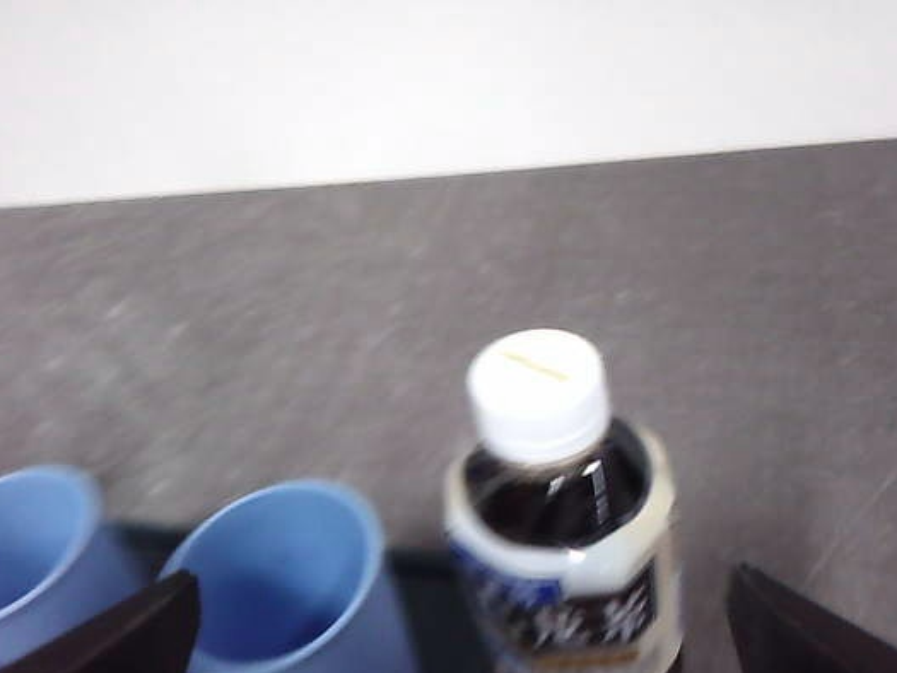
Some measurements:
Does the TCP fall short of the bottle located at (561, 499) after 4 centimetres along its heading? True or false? true
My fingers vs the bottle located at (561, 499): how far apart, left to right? 0.9 inches to the right
